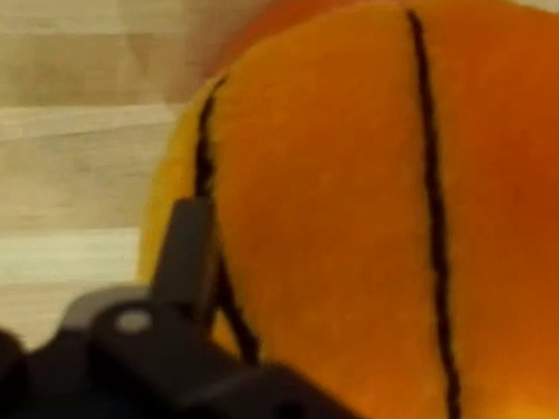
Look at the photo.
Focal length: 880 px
Query: Find the depth of the spot at 259,417.
(1) 14.8 cm
(2) 9.1 cm
(3) 24.1 cm
Result: 2
Query: Estimate the distance between the camera and the pumpkin toy at 549,211.
(1) 27.7 cm
(2) 15.3 cm
(3) 50.2 cm
(4) 8.4 cm
Result: 2
Query: Which is further into the scene, the spot at 315,24 or the spot at 123,130?
(1) the spot at 123,130
(2) the spot at 315,24
Result: 1
Query: How far is the pumpkin toy at 549,211 to the spot at 380,237?
(1) 6.7 cm
(2) 4.5 cm
(3) 3.0 cm
(4) 10.1 cm
Result: 3
